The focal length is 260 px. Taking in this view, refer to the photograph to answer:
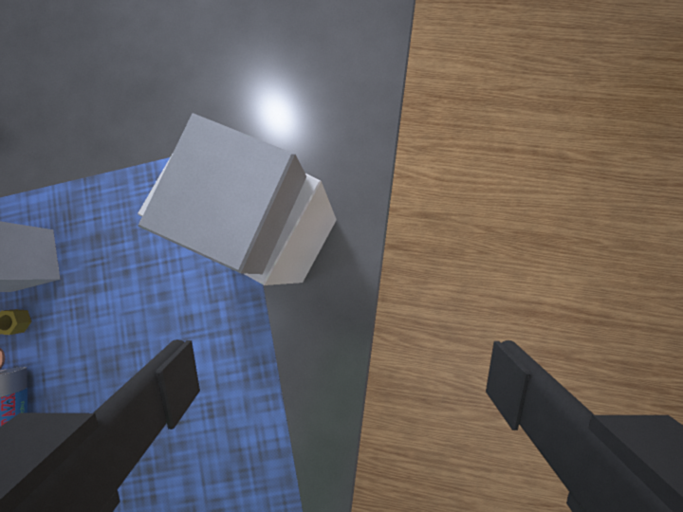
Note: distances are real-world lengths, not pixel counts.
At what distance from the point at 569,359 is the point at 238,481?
1137 millimetres

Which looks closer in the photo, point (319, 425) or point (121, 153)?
point (319, 425)

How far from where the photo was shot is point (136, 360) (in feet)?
0.72

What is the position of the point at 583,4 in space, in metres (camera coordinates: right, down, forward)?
(0.933, -0.970, 1.017)

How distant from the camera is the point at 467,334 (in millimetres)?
944

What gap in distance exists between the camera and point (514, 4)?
3.398 feet

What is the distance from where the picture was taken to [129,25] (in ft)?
0.82

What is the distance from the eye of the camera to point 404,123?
3.364ft

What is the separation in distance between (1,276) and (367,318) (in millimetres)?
273

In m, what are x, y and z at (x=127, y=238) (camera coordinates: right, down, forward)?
(-0.187, -0.015, 0.230)

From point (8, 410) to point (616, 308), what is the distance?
1408 mm

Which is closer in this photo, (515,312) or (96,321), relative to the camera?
(96,321)

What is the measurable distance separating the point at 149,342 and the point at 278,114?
0.22 meters

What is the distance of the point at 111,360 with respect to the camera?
0.729ft

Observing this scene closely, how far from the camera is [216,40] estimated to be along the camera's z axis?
0.24 m

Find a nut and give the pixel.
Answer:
[14, 321]

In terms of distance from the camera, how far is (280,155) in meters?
0.11

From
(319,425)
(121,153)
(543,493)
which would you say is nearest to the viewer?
(319,425)

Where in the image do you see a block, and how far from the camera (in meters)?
(225, 195), 0.106 meters
